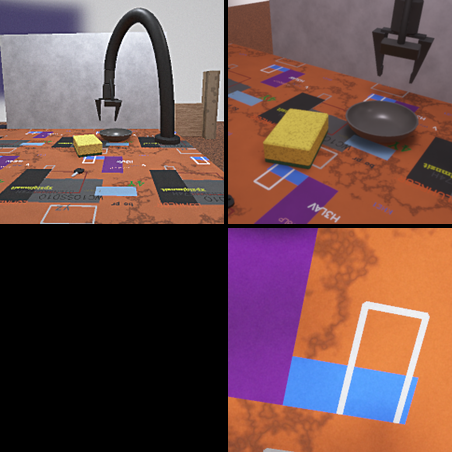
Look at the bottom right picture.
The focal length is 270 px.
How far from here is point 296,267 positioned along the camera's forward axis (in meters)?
0.112

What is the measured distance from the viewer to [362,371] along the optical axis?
0.423ft

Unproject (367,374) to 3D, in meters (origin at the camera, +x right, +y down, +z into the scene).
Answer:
(0.012, 0.016, 0.130)

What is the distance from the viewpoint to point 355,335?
0.124 metres

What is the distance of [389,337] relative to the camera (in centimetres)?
12.8

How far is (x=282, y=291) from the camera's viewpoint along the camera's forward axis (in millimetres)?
113

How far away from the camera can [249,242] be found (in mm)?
105

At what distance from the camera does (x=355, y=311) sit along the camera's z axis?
0.122m

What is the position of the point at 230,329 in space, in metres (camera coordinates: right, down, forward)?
(-0.046, -0.004, 0.111)

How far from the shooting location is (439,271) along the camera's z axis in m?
0.127

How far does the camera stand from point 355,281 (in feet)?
0.391
